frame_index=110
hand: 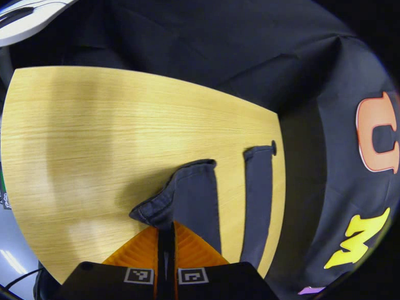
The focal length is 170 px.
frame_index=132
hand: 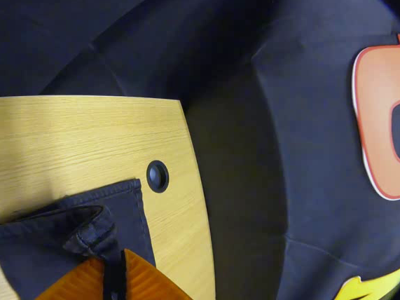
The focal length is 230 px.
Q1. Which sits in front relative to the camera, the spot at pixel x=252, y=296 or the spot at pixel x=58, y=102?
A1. The spot at pixel x=58, y=102.

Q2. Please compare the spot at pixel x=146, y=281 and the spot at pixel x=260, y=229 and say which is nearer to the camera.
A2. The spot at pixel x=146, y=281.

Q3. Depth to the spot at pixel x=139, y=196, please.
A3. ~30.0 cm.

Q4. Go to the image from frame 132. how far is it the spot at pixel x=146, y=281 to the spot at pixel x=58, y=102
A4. ~23.7 cm.

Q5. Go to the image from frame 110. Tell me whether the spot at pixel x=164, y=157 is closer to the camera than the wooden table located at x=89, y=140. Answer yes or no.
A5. No.

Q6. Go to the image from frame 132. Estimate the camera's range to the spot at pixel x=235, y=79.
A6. ~39.6 cm.

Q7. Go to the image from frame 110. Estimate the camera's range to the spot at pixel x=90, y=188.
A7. ~12.9 cm.

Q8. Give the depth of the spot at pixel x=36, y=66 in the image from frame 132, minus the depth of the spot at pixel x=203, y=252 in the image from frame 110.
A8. 33.4 cm.

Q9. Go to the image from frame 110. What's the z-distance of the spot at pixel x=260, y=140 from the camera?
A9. ~43.4 cm.

